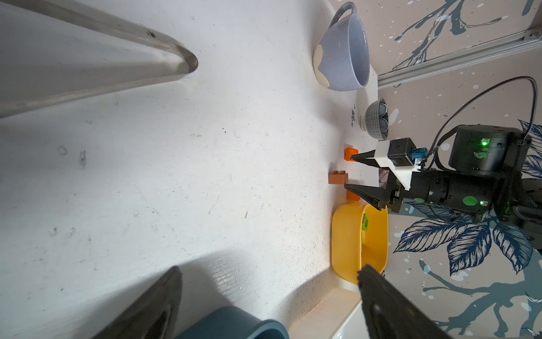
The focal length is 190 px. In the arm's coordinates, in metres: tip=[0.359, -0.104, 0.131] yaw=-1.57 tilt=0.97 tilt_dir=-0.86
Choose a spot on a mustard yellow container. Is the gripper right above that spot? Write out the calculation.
Mustard yellow container: at (358, 246)
Where the gripper would land: (170, 235)
Offset right in the picture ≈ 0.313 m
Offset up in the picture ≈ -0.064 m
Picture right, in the arm's axes = (cos(yaw), sin(yaw)) = (cos(-1.57), sin(-1.57)) = (0.001, -1.000)
Picture up, in the arm's axes = (-sin(yaw), cos(yaw)) = (1.000, 0.001)
Move = offset right · picture right + offset up · picture up = 0.313 · (0.001, -1.000) + (-0.064) · (1.000, 0.001) = (-0.064, -0.313) m
Target = tip + move = (0.359, -0.104) + (-0.064, -0.313) = (0.295, -0.417) m
Distance to move = √((-0.064)² + (-0.313)²) = 0.319 m
Lined up (within 0.02 m)? 0.319 ≥ 0.02, so no
